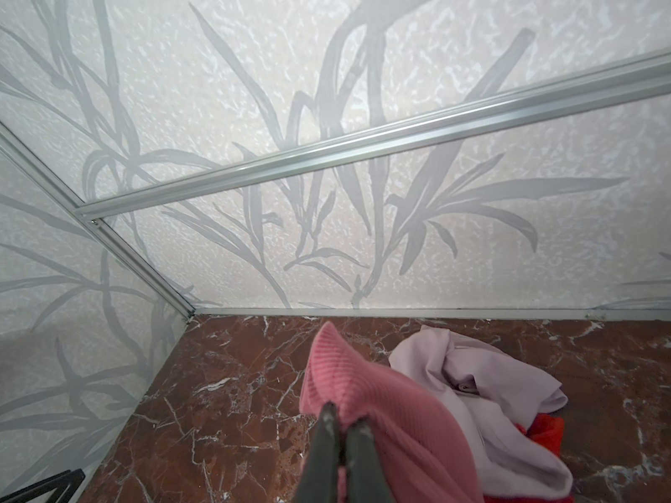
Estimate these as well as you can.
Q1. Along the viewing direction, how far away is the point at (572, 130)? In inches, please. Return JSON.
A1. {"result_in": 13.8}

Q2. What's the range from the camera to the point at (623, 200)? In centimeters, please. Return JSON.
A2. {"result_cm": 39.0}

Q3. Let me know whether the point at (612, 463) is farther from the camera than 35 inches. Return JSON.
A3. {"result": false}

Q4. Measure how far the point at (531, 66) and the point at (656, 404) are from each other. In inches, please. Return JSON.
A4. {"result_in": 18.4}

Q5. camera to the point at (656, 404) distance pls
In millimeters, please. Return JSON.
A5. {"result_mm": 393}

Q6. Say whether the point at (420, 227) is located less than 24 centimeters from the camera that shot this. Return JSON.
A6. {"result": false}

